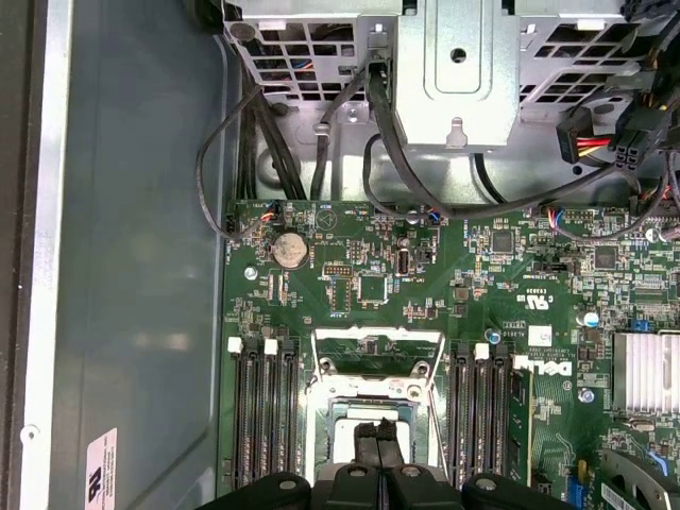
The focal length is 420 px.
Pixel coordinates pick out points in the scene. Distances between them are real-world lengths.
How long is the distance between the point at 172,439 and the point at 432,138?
0.579 ft

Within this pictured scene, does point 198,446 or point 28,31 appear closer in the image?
point 28,31

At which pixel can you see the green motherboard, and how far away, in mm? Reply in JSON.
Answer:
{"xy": [361, 288], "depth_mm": 246}

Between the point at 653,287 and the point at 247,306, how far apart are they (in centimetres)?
23.4

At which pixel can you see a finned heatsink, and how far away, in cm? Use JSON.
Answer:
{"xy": [648, 372], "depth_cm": 22.6}

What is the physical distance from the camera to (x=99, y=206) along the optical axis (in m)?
0.136

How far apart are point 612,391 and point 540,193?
11.9 centimetres

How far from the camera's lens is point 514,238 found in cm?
24.2

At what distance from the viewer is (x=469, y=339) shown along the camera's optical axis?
0.794 ft

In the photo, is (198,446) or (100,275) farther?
(198,446)

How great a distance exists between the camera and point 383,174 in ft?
0.857

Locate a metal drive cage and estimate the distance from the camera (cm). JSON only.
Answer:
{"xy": [457, 64], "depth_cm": 16.5}

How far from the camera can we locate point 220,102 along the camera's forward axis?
241 millimetres

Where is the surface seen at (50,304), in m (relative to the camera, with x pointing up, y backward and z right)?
(-0.011, -0.103, -0.071)

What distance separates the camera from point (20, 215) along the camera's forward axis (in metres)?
0.105

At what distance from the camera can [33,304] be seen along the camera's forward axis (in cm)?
10.3

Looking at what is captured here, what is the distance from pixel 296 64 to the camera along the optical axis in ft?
0.699

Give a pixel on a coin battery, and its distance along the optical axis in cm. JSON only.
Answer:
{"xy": [289, 250], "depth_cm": 24.4}

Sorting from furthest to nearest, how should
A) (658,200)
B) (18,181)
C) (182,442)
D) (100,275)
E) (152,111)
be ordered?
1. (658,200)
2. (182,442)
3. (152,111)
4. (100,275)
5. (18,181)

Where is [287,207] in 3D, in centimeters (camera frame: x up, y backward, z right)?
(3.2, -25.1, -3.0)

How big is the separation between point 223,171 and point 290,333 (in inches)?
4.04
